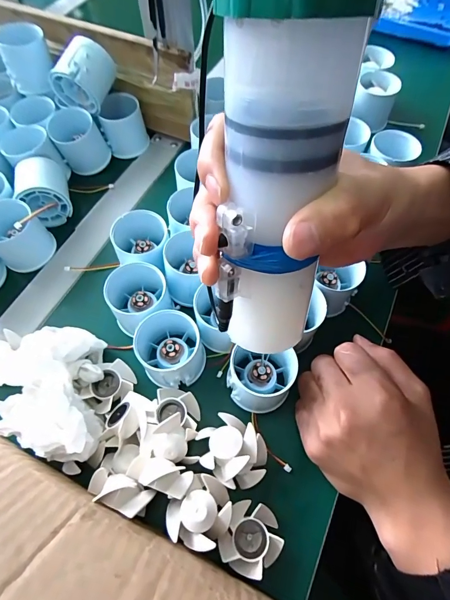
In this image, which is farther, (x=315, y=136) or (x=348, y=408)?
(x=348, y=408)

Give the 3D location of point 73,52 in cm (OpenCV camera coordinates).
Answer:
(-15.8, -25.7, 35.9)

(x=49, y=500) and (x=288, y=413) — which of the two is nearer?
(x=49, y=500)

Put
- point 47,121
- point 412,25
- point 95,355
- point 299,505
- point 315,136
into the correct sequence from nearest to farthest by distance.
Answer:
point 315,136 → point 299,505 → point 95,355 → point 47,121 → point 412,25

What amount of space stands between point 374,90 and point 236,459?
459 mm

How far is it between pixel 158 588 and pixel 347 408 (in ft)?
0.501

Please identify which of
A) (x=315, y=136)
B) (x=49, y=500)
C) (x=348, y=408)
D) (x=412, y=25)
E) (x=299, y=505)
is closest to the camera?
(x=315, y=136)

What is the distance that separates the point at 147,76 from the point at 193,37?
0.070 meters

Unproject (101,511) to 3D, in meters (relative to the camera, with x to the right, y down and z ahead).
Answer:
(-0.076, 0.130, 0.213)

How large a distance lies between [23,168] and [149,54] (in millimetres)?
181

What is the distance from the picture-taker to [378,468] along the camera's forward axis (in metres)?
0.239

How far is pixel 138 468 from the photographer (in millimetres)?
247

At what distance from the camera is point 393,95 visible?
0.422 meters

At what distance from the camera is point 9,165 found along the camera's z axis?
1.252 ft

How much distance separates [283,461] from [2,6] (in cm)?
57.7

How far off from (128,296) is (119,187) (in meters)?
0.162

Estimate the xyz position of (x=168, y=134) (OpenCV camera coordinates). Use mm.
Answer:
(-73, -212, 442)

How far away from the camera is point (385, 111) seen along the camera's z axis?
1.428 feet

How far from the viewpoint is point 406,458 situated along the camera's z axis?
0.234 metres

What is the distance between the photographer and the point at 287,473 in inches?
10.72

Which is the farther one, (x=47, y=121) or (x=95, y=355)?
(x=47, y=121)

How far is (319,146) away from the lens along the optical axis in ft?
0.457

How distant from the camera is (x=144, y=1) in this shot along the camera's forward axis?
1.064 ft
